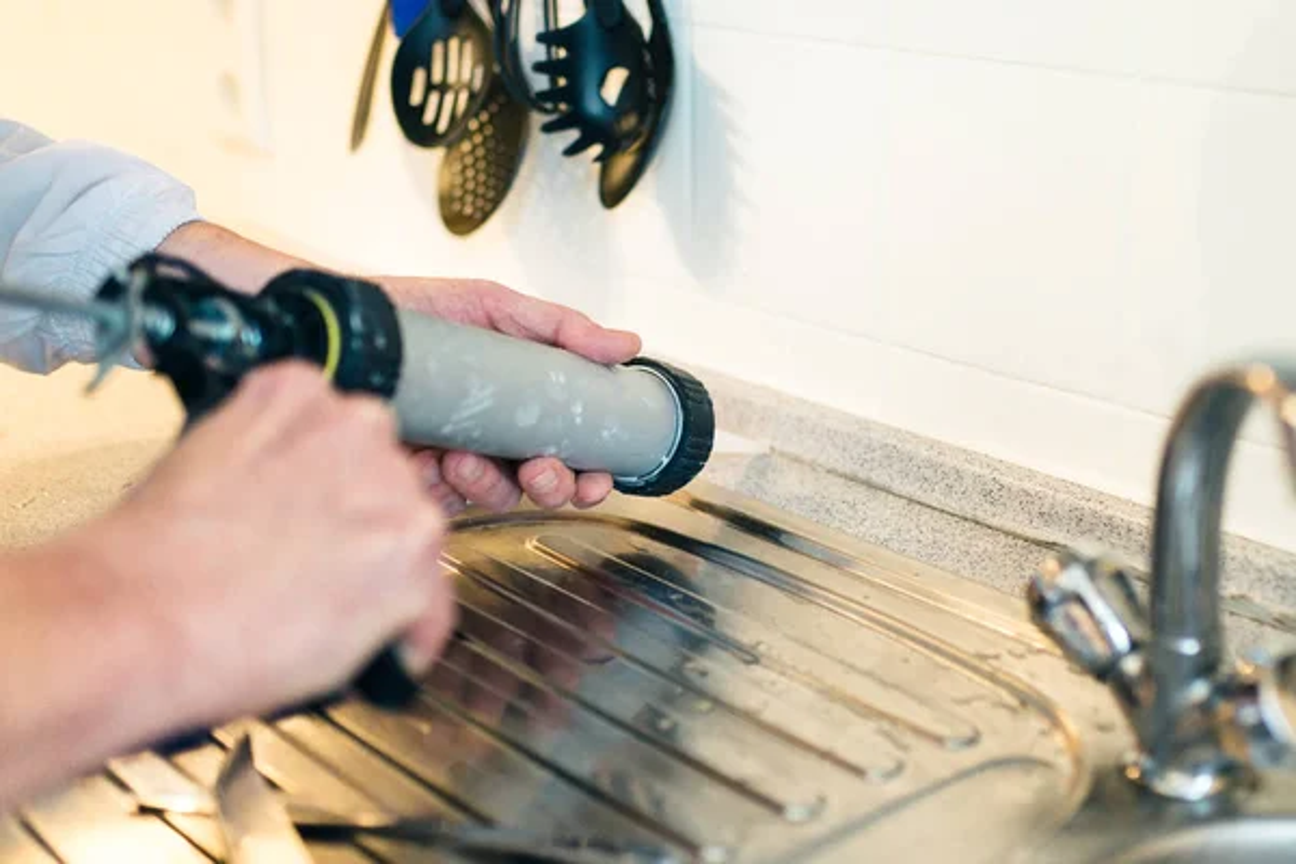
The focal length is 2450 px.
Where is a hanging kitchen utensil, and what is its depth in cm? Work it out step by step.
Location: (482, 163)
Edge pixels: (452, 232), (510, 93)
Size in pixels = sqrt((510 - 452)^2 + (232 - 93)^2) = 151 px
Physical size ≈ 10.0 cm
Depth = focal length * physical size / size in pixels = 2450 * 10.0 / 151 = 162.3 cm
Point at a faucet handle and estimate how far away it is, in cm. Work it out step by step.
Location: (1089, 610)
Edge pixels: (1048, 558), (1126, 655)
Size in pixels = sqrt((1126 - 1048)^2 + (655 - 558)^2) = 124 px
Physical size ≈ 5.6 cm
Depth = focal length * physical size / size in pixels = 2450 * 5.6 / 124 = 110.6 cm
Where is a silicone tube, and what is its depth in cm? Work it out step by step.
Location: (530, 400)
Edge pixels: (402, 370), (679, 435)
Size in pixels = sqrt((679 - 402)^2 + (435 - 370)^2) = 285 px
Physical size ≈ 13.6 cm
Depth = focal length * physical size / size in pixels = 2450 * 13.6 / 285 = 116.9 cm
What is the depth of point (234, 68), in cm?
186.1
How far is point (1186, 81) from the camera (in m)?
1.225
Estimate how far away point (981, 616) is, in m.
1.255
